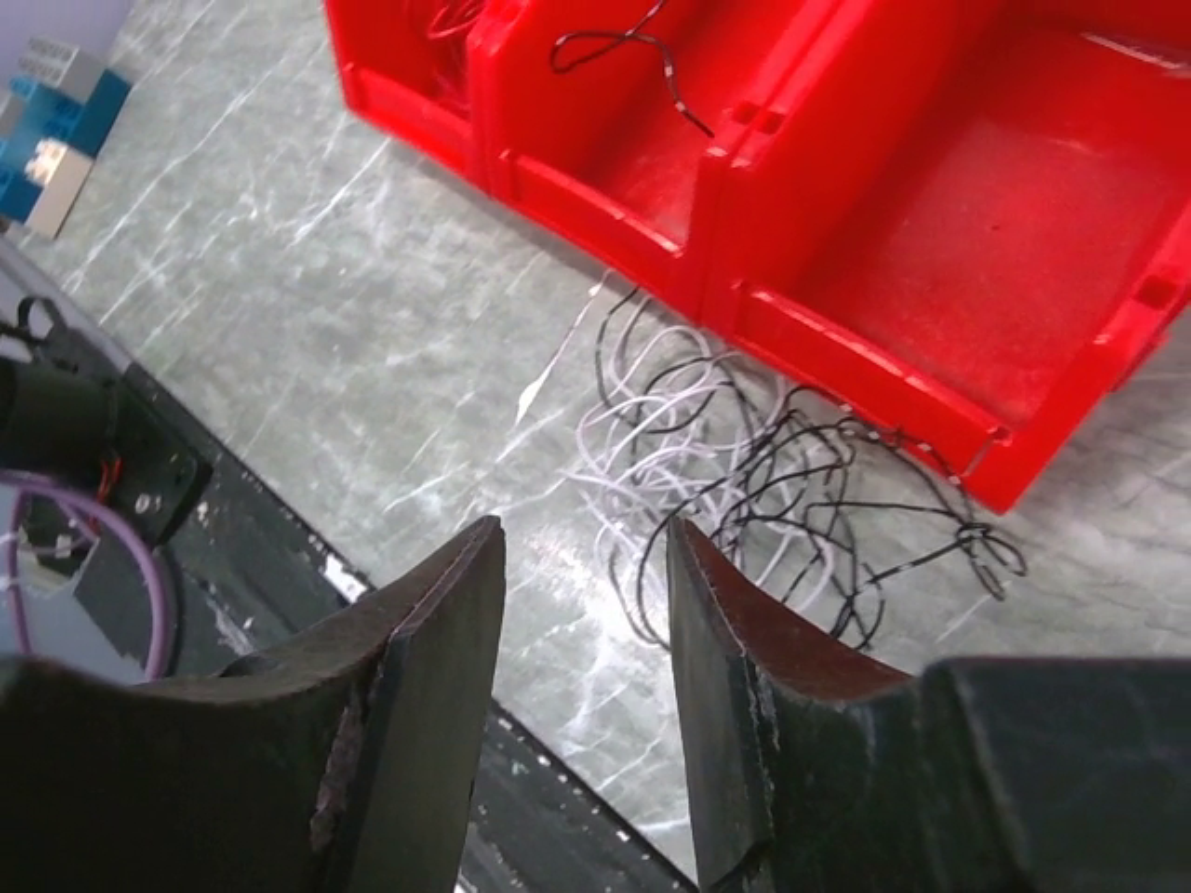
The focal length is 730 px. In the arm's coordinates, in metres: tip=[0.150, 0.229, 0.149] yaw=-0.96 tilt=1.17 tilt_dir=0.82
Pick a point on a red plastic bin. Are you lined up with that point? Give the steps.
Red plastic bin: pixel (875, 382)
Where the gripper would land if lowered straight down: (764, 577)
Error right in the picture ~ 0.048 m
Error up in the picture ~ 0.057 m
Picture right, in the arm's axes = (cos(yaw), sin(yaw)) = (cos(-0.96), sin(-0.96)) = (0.574, -0.819)
Picture up, in the arm's axes = (-sin(yaw), cos(yaw)) = (0.819, 0.574)
Move = error right * picture right + error up * picture up = 0.048 * (0.574, -0.819) + 0.057 * (0.819, 0.574) = (0.074, -0.007) m
Goal = tip + move = (0.150, 0.229) + (0.074, -0.007) = (0.224, 0.222) m
Length of the move = sqrt(0.074**2 + (-0.007)**2) = 0.074 m
Lined up (within 0.02 m)? 0.074 >= 0.02, so no
